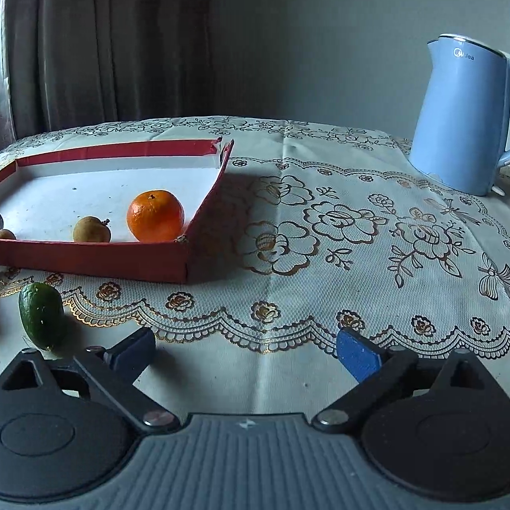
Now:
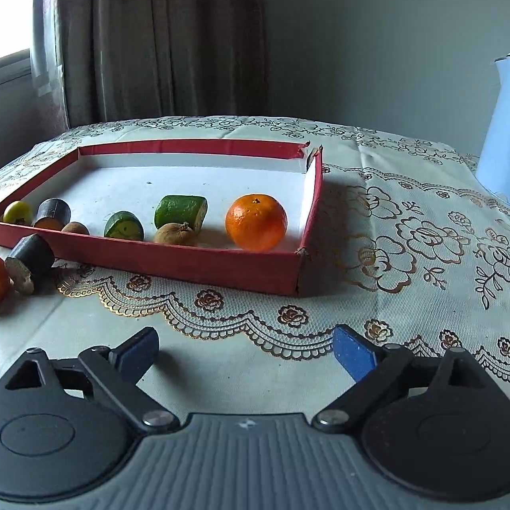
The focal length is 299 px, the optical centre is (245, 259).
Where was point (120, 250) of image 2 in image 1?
[37, 251]
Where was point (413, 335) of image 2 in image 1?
[304, 316]
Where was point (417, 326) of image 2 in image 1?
[309, 307]
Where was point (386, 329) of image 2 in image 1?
[275, 310]
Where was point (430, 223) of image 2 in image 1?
[344, 206]
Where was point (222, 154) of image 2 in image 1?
[141, 156]
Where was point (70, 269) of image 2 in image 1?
[0, 272]
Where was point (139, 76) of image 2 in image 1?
[82, 84]
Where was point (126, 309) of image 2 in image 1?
hidden
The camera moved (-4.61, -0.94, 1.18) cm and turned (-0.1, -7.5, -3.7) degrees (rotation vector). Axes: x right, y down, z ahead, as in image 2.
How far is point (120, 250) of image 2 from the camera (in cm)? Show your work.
Same point in image 1: (37, 251)
Lens distortion: too large to triangulate
Estimated depth ~ 18.7 cm
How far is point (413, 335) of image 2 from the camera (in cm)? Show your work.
Same point in image 1: (304, 316)
Lens distortion: too large to triangulate
Estimated depth ~ 15.5 cm
